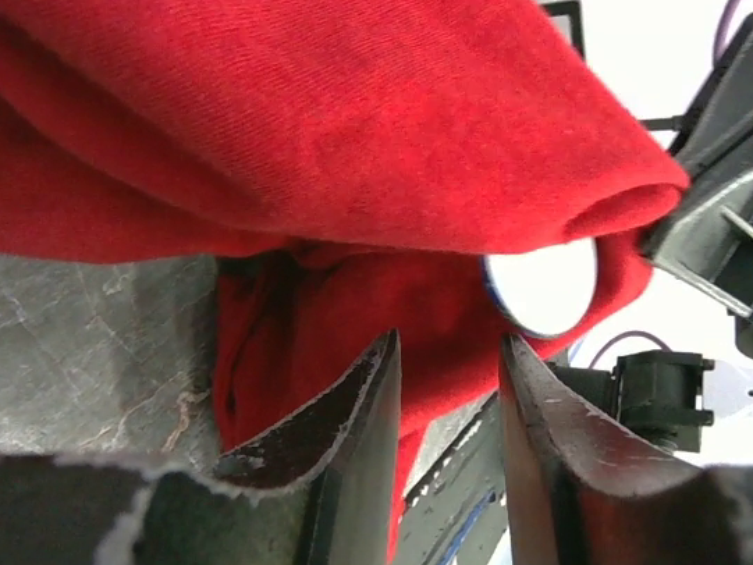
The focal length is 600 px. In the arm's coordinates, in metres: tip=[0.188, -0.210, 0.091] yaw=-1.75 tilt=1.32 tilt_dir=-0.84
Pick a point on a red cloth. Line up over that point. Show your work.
Red cloth: at (142, 98)
Where the gripper would land: (188, 334)
Error right in the picture ≈ -0.067 m
Error up in the picture ≈ 0.048 m
Picture right, in the arm's axes = (cos(yaw), sin(yaw)) = (cos(-1.75), sin(-1.75)) = (-0.178, -0.984)
Picture up, in the arm's axes = (-sin(yaw), cos(yaw)) = (0.984, -0.178)
Move = error right × picture right + error up × picture up = -0.067 × (-0.178, -0.984) + 0.048 × (0.984, -0.178) = (0.059, 0.057) m
Target = tip + move = (0.188, -0.210) + (0.059, 0.057) = (0.247, -0.153) m
Length of the move = √(0.059² + 0.057²) = 0.082 m
Lined up before the move (within 0.02 m)? 0.082 ≥ 0.02, so no
